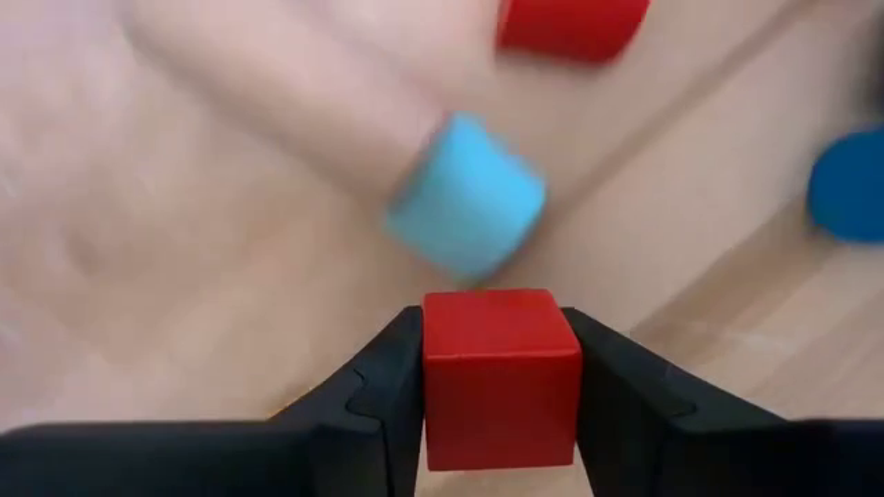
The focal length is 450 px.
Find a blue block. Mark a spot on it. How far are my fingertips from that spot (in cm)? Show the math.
Where the fingertips would meet: pixel (487, 331), depth ≈ 11.0 cm
Blue block: pixel (850, 187), depth ≈ 11.9 cm
Ahead = object depth − fingertip depth = 11.9 − 11.0 = 0.9 cm
Right of the fingertips ≈ 9.8 cm
Down from the fingertips ≈ -3.7 cm
Straight-line distance = √(ahead² + right² + down²) = √(0.9² + 9.8² + (-3.7)²) = 10.5 cm
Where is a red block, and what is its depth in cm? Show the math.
Position in the image: (573, 25)
Opposite edges: (497, 33), (636, 33)
Span in the image = 636 − 497 = 139 px
True span ≈ 3.1 cm
Distance = focal length × true span ÷ span in the image = 450 × 3.1 ÷ 139 = 10.0 cm
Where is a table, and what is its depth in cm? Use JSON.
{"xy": [165, 207], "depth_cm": 11.6}
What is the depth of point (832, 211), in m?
0.123
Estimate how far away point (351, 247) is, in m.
0.123
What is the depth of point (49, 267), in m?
0.118
